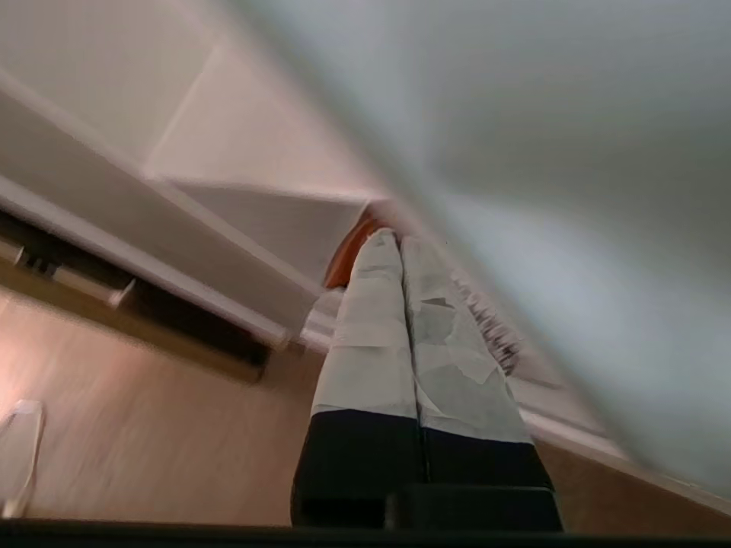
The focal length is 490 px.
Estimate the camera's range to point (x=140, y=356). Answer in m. 1.453 m
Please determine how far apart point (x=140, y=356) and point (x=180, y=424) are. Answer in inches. 13.2 in
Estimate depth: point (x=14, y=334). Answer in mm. 2057 mm
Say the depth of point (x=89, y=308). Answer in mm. 819 mm
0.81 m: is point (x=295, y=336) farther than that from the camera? yes
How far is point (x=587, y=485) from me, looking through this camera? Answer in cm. 72.0 cm
